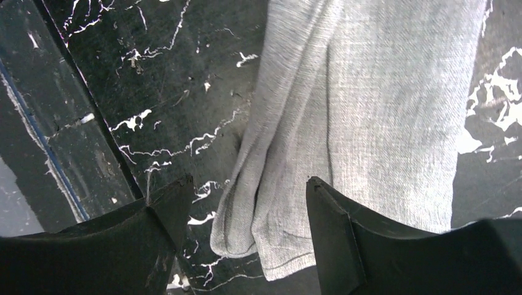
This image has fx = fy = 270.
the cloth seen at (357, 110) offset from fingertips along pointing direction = 4.4 centimeters.
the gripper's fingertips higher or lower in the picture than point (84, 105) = Lower.
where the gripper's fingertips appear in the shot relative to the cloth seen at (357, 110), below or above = Below.
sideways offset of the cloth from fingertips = 6.9 centimeters to the right.
